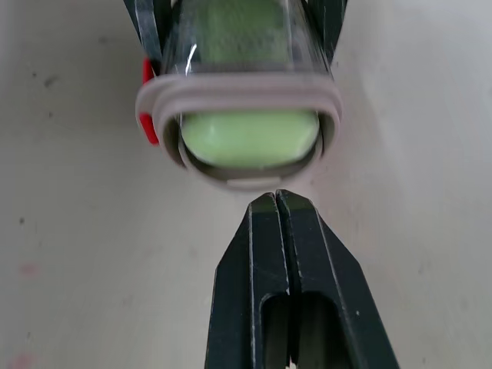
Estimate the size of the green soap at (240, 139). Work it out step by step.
True size ≈ 4.2 cm
Edge pixels: (184, 141), (315, 138)
Apparent size = √((315 - 184)² + (141 - 138)²) = 131 px
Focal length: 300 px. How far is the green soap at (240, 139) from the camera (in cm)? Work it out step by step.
Depth = focal length × true size / apparent size = 300 × 4.2 / 131 = 9.6 cm
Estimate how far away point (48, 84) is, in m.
0.159
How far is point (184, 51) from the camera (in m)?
0.105
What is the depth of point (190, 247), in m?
0.132
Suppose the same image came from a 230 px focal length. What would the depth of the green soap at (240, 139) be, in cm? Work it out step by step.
Depth = focal length × true size / apparent size = 230 × 4.2 / 131 = 7.4 cm
